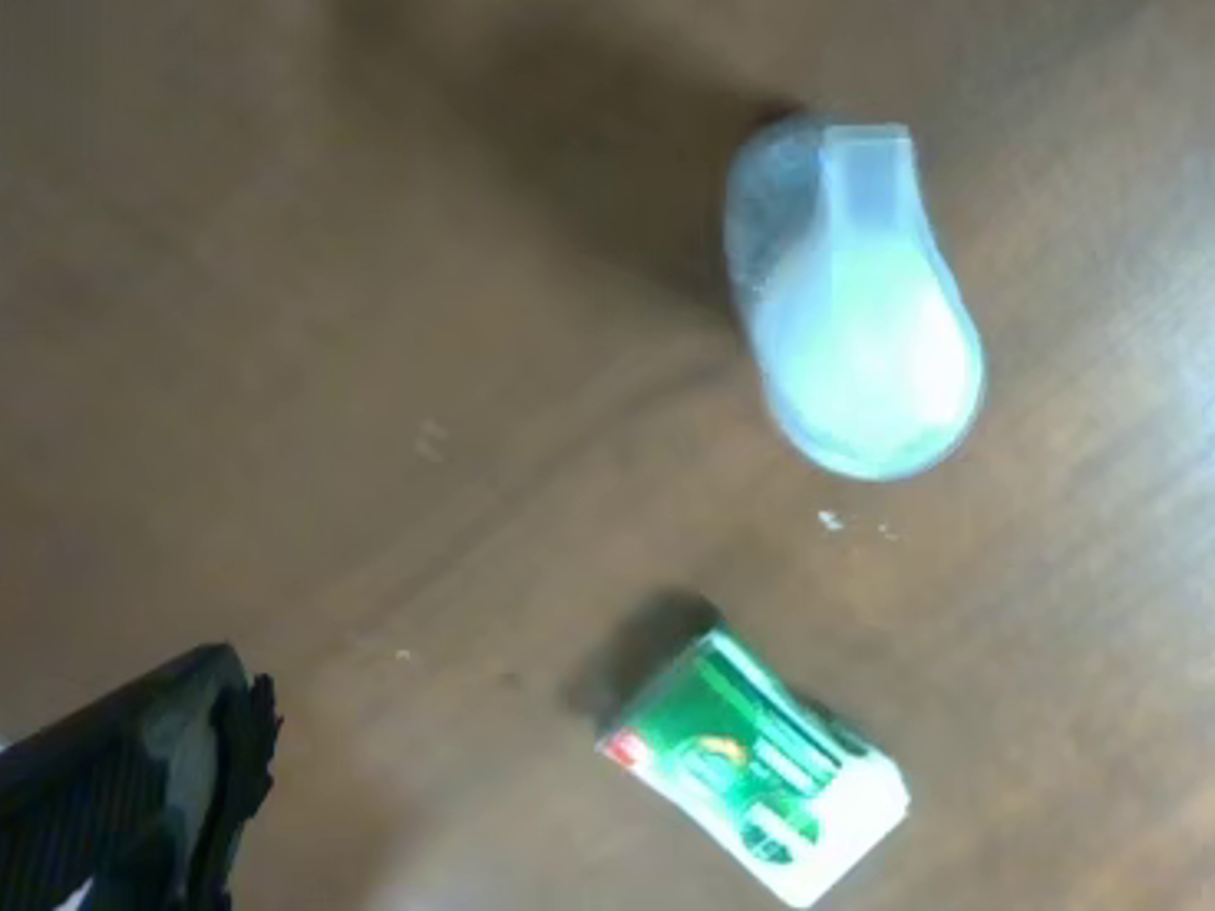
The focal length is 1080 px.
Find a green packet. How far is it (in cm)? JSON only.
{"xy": [767, 774], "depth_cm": 33.7}
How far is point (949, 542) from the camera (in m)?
0.35
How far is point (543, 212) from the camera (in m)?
0.34
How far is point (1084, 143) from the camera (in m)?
0.33
